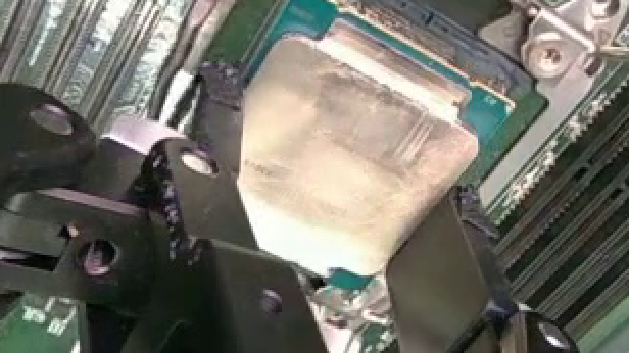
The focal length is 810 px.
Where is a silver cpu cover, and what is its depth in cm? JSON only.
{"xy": [356, 141], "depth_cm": 14.4}
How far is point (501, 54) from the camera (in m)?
0.157
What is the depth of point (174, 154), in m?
0.113
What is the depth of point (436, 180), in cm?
14.9
